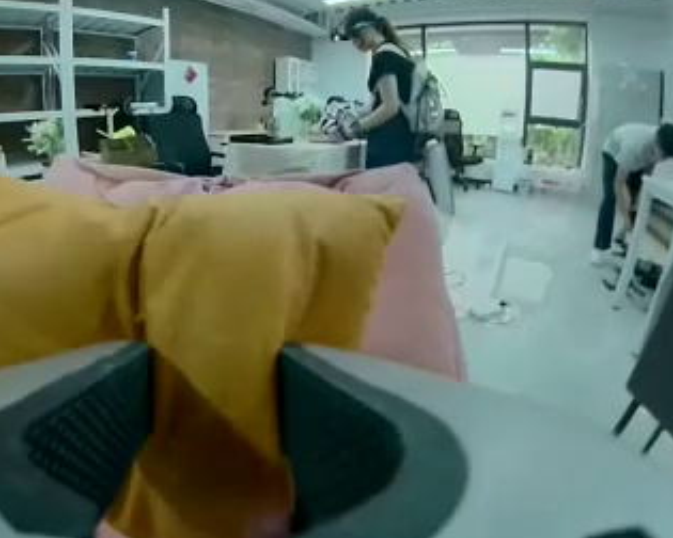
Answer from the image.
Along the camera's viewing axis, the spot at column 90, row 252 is 0.1m out.
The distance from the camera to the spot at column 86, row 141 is 2.1m.
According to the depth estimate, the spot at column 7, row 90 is 1.4m from the camera.
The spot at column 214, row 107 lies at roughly 3.6m from the camera.
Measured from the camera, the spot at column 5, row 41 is 1.2m away.
